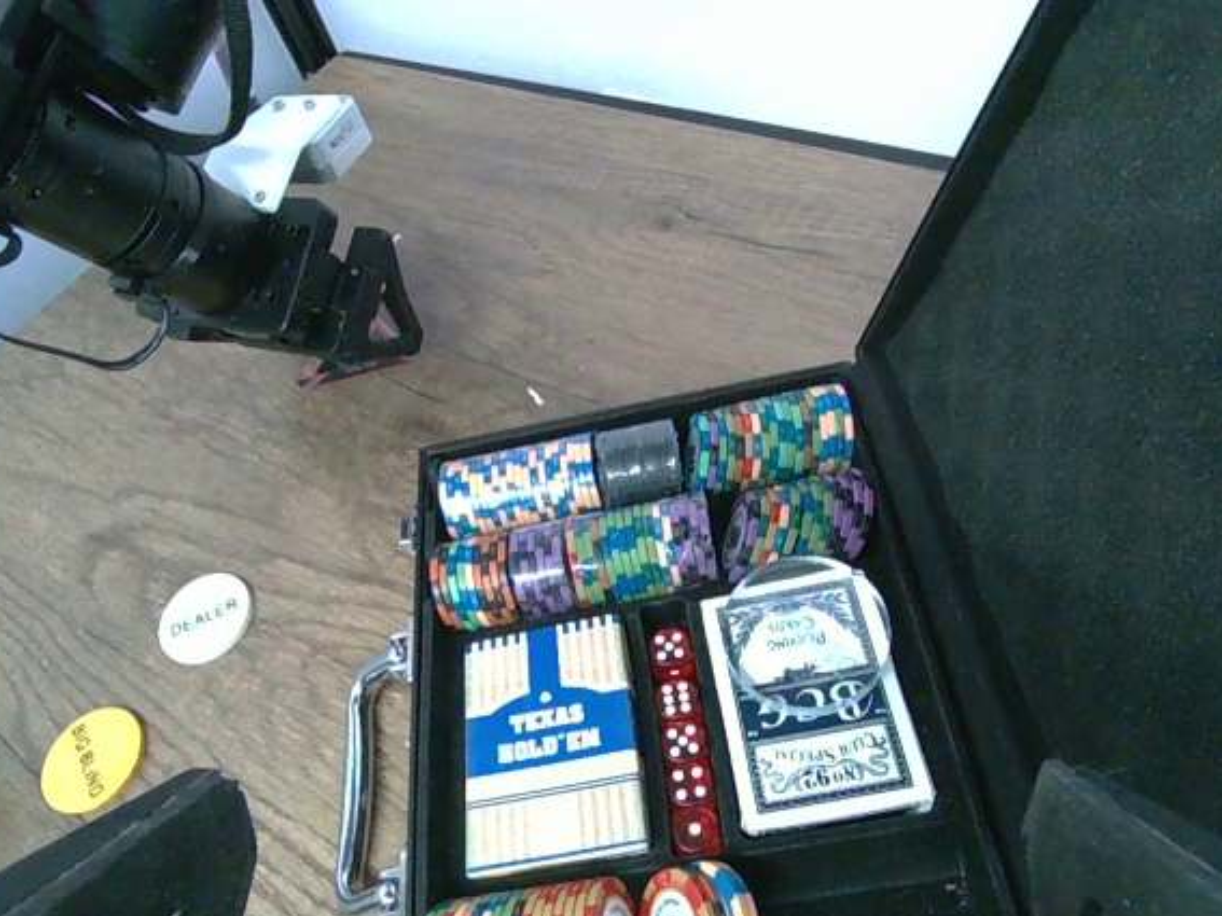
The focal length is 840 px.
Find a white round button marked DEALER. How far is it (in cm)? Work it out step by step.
Position in the image: (207, 615)
Edge pixels: (168, 655), (243, 581)
Apparent span = √((243 - 168)² + (655 - 581)²) = 105 px
Actual span ≈ 4.8 cm
Distance from the camera = focal length × actual span / apparent span = 840 × 4.8 / 105 = 38.4 cm
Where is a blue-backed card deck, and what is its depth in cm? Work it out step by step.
Position in the image: (811, 645)
Edge pixels: (795, 580), (839, 819)
Apparent span = √((839 - 795)² + (819 - 580)²) = 243 px
Actual span ≈ 8.8 cm
Distance from the camera = focal length × actual span / apparent span = 840 × 8.8 / 243 = 30.4 cm
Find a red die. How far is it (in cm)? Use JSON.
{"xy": [673, 651], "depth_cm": 33.1}
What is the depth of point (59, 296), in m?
0.58
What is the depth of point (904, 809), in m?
0.28
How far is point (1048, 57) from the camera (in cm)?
26.4
